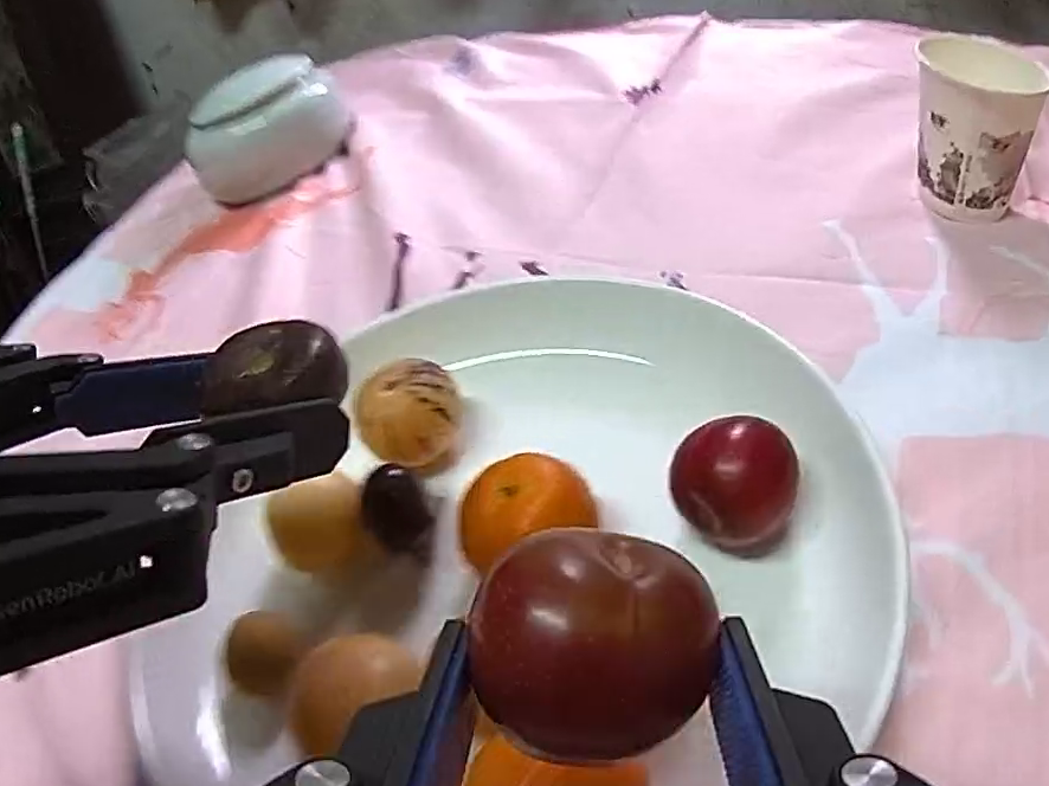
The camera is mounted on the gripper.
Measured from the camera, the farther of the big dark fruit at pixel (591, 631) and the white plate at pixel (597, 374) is the white plate.
